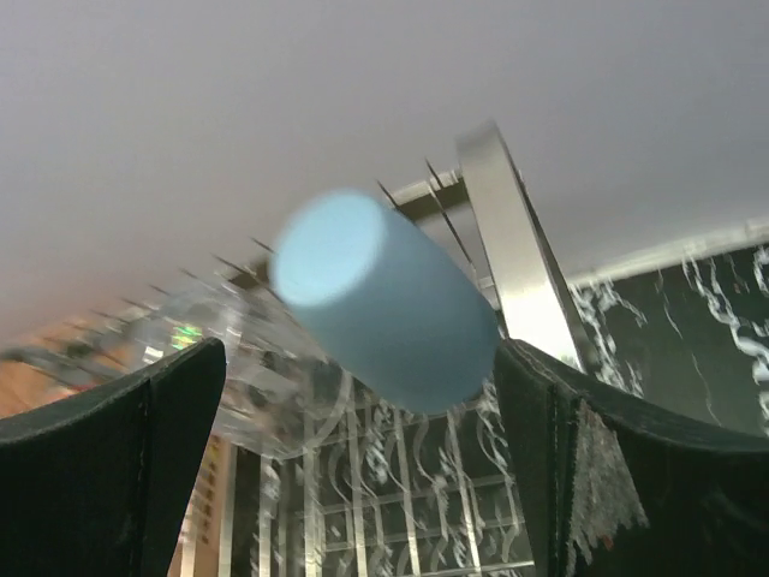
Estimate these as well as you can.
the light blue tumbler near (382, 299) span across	0.063 m
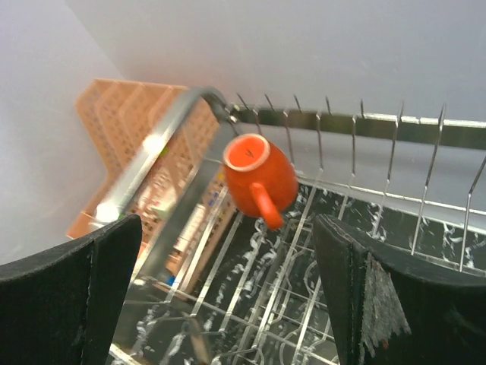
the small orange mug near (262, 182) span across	0.075 m
